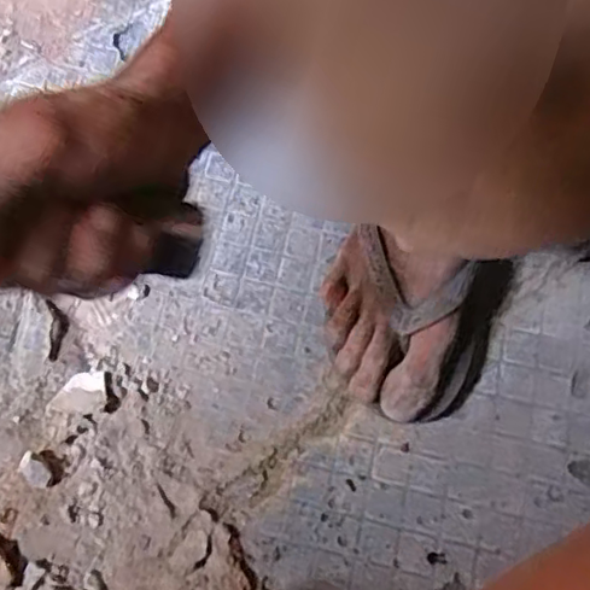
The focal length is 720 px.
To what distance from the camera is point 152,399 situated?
51.6 centimetres

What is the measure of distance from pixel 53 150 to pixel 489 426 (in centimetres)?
37.9

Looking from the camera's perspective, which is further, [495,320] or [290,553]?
[495,320]

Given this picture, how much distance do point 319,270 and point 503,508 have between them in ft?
0.695

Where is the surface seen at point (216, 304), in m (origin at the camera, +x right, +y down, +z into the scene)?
(-0.061, 0.007, 0.549)

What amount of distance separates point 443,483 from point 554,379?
0.113m

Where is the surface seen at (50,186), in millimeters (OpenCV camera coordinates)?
(-91, -40, 261)

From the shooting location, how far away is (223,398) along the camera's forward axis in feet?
1.723

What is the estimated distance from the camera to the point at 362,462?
0.514 metres

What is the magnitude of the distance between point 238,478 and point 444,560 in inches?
5.83

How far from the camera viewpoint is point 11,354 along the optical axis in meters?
0.532

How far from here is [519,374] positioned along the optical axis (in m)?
0.539

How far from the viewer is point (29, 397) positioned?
1.703ft

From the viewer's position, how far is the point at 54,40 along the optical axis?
0.615 metres

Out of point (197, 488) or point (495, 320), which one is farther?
point (495, 320)

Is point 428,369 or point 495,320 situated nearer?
point 428,369

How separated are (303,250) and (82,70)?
25.3cm

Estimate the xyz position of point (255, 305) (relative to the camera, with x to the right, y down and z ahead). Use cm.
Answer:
(-3.1, 0.8, 55.0)

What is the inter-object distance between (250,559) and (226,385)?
119 mm

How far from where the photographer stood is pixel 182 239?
0.316m

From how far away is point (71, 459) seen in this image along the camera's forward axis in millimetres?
502
